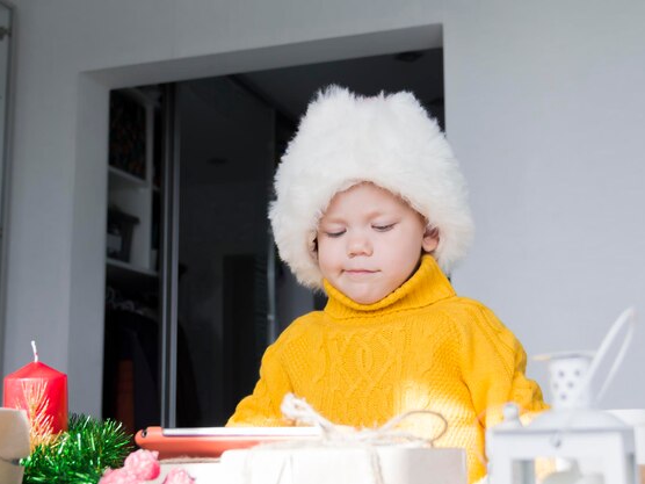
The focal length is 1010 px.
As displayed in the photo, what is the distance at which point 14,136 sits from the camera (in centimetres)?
362

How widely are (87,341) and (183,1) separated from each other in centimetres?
122

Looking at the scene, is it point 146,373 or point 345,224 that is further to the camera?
point 146,373

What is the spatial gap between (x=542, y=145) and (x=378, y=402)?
1894mm

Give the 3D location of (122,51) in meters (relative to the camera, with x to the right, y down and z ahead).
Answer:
(-0.69, -0.66, 3.50)

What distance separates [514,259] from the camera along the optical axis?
9.58 ft

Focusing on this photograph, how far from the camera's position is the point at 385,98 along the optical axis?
141 cm

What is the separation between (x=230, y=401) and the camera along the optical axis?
462cm

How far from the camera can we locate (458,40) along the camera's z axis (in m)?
3.10

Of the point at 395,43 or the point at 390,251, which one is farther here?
the point at 395,43

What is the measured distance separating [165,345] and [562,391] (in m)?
3.58

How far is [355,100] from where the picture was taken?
138 cm

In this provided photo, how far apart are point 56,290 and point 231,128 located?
4.64 ft

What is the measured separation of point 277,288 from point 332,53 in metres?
1.83

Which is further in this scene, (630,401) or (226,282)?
(226,282)

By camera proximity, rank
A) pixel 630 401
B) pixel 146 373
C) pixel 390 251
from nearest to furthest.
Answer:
pixel 390 251, pixel 630 401, pixel 146 373

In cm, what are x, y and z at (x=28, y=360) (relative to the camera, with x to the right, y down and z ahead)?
(-101, 41, 348)

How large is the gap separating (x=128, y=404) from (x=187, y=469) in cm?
328

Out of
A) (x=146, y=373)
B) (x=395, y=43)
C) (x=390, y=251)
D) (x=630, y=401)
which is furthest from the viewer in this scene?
(x=146, y=373)

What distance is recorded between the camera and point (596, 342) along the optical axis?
282 centimetres

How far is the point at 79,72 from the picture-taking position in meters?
3.56

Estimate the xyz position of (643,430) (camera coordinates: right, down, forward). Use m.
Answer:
(0.32, 0.19, 1.01)

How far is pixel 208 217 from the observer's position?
4590 mm
